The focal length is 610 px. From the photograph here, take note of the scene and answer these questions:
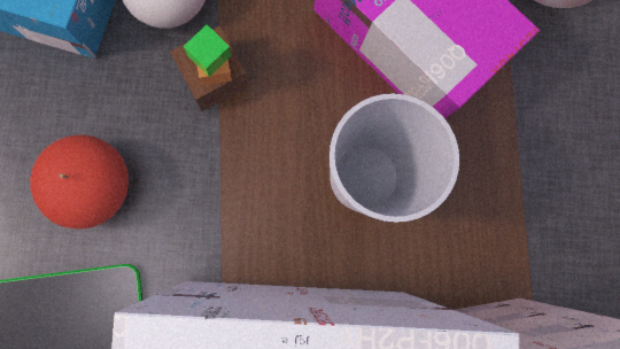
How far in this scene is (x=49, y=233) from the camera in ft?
1.485

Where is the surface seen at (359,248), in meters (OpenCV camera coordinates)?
(0.037, 0.055, 0.466)

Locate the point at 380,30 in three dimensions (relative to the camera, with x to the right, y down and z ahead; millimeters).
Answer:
(47, -97, 413)

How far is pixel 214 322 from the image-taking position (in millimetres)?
244

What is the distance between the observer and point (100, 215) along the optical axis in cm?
41.4

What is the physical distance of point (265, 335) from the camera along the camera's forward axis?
24.5 cm

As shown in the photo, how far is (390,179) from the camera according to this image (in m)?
0.469

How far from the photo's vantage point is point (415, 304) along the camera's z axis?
0.359 m

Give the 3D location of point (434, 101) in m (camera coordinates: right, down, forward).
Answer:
(0.087, -0.051, 0.436)

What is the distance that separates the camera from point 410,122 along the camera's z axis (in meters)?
0.394

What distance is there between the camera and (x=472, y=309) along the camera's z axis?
0.453 meters

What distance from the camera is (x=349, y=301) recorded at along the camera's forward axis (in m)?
0.357
